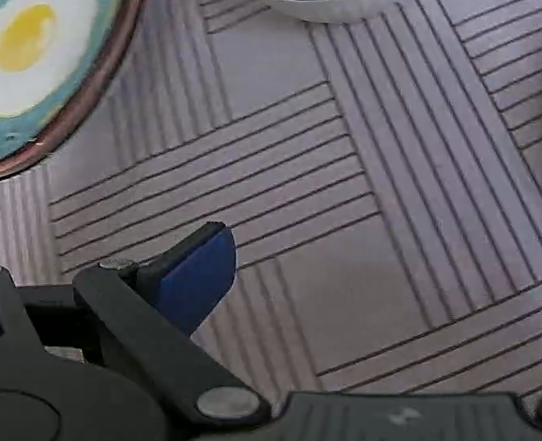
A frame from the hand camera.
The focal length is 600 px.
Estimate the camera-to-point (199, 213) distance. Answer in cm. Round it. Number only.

31

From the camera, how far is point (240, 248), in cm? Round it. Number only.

30

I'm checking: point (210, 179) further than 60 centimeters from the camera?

No.

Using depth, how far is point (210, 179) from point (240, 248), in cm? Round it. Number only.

4

